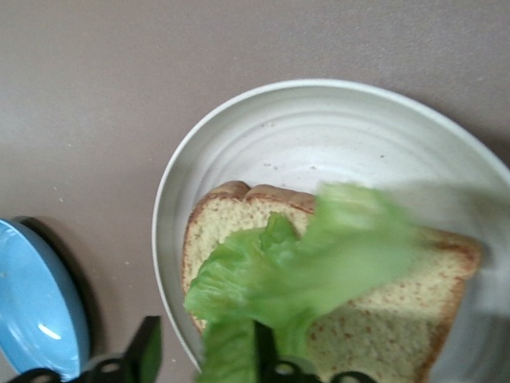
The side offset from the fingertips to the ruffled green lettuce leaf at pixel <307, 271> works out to 4.0 cm to the right.
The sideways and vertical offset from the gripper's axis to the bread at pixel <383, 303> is 7.6 cm to the right and 1.7 cm up.
